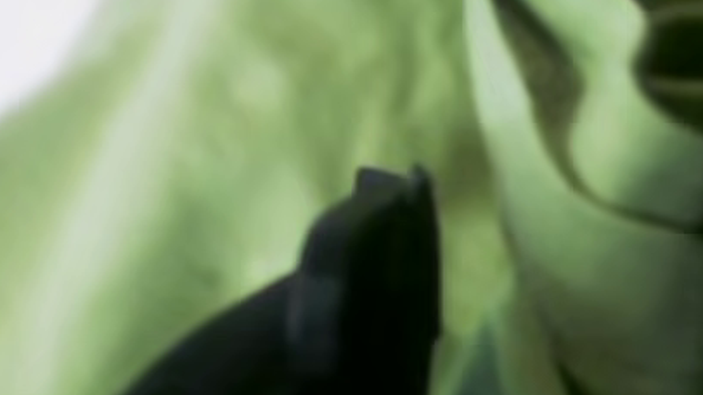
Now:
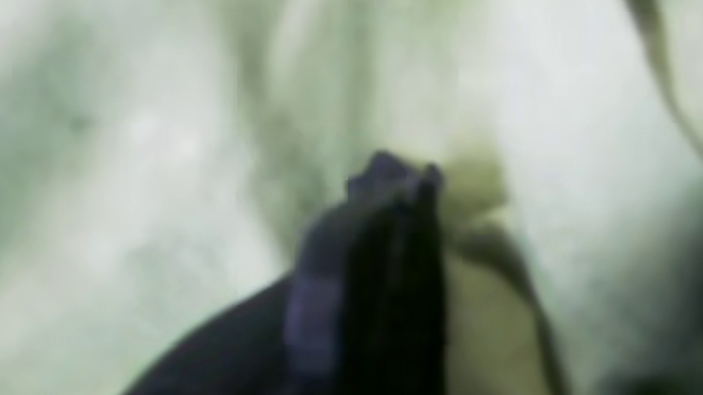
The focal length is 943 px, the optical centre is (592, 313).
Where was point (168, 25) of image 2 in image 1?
[262, 194]
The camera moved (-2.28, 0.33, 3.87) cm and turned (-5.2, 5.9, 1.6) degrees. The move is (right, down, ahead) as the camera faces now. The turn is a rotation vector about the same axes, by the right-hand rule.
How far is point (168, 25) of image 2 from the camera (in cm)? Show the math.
In image 1: (262, 194)
Lens distortion: small
With the camera's turn undone = (262, 194) rotated by (5.2, -5.9, -1.6) degrees = (137, 110)
Shift in y = 110 − 25 = 85 px
Pixels from centre = 110 − 313 = -203 px
Depth = (focal length × move down − pixels from centre × move ahead) / shift = (943 × 0.33 − (-203) × 3.87) / 85 = (311.19 − (-785.61)) / 85 = 1096.8 / 85 = 12.9 cm
